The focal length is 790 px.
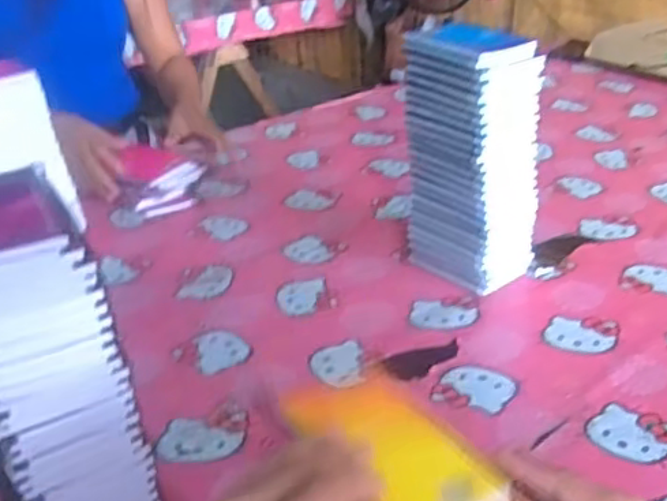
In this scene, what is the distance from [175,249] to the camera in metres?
1.132

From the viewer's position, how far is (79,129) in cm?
128.2

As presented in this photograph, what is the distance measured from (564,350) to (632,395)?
0.318 feet

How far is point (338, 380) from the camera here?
83.0 centimetres

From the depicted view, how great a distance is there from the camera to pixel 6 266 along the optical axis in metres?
0.499

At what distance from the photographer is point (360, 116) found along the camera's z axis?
1.622 metres

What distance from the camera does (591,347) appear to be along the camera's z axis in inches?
33.32

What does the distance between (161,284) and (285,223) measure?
8.88 inches

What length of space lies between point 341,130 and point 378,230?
460 mm

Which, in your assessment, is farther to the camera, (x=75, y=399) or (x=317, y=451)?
(x=75, y=399)

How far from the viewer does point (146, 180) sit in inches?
49.28

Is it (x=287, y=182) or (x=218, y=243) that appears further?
(x=287, y=182)

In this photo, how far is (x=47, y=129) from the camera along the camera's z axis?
1137 millimetres

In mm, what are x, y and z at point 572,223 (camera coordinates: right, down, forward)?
(348, -40, 1129)

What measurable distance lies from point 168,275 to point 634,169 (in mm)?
774

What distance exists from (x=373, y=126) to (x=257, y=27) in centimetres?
134.7

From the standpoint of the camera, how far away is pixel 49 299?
20.54 inches

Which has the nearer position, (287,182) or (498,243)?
(498,243)

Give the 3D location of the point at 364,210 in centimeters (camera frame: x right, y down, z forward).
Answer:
(5.0, -5.9, 121.6)

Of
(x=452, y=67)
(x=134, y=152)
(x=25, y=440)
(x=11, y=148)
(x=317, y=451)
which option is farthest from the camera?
(x=134, y=152)

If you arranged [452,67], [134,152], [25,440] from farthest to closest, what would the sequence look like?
[134,152], [452,67], [25,440]

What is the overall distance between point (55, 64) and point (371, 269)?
28.68 inches

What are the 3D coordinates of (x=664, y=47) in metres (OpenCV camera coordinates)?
(0.729, -0.446, 1.713)
